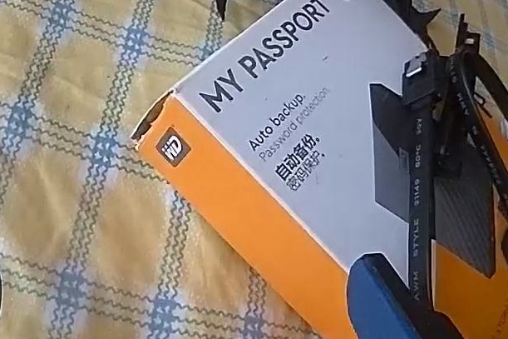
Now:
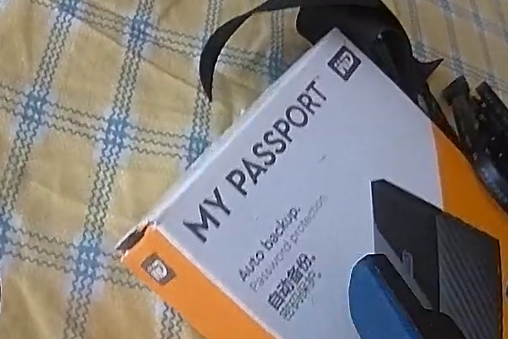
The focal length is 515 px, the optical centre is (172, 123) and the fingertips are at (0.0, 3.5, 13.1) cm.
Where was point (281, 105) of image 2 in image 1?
[288, 11]
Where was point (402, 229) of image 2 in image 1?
[399, 131]
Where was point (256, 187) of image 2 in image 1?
[265, 73]
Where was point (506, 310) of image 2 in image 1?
[498, 224]
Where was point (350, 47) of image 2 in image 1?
out of view
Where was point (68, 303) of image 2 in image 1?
[83, 187]
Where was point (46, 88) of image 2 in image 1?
out of view
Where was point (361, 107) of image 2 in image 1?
[360, 22]
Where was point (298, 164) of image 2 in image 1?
[302, 60]
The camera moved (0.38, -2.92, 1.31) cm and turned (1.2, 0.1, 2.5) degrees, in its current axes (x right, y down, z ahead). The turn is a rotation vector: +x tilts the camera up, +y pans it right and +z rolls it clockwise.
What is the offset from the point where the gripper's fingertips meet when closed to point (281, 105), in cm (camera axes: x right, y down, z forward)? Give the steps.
Same point in image 1: (288, 11)
Lens distortion: small
With the camera's turn undone = (288, 11) rotated by (-1.2, -0.1, -2.5) degrees = (282, 17)
Parallax in y = 17 - 105 = -88 px
Pixels from centre = 17 - 123 = -106 px
Depth = (focal length * move down - pixels from centre * move ahead) / parallax = (515 * (-2.92) - (-106) * 1.31) / (-88) = (-1503.8 - (-138.86)) / (-88) = -1364.94 / (-88) = 15.5 cm
Right of the camera = (x - centre x) * depth / focal length = (281 - 172) * 15.5 / 515 = 3.3 cm
Down from the camera = (y - centre y) * depth / focal length = (105 - 123) * 15.5 / 515 = -0.5 cm
Offset = (right, down, depth) - fingertips = (3.3, -0.5, 15.5) - (0.0, 3.5, 13.1) = (3.3, -4.0, 2.4) cm
If I closed now, would that point be between the fingertips? no
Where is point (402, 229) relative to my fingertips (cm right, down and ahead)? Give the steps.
Same point in image 1: (399, 131)
Lens distortion: too large to triangulate
Depth ≈ 13.9 cm
Right of the camera ≈ 6.8 cm
Down from the camera ≈ 3.1 cm
Offset = (right, down, depth) - fingertips = (6.8, 3.1, 13.9) - (0.0, 3.5, 13.1) = (6.8, -0.4, 0.8) cm
If I closed now, would that point be between the fingertips? no
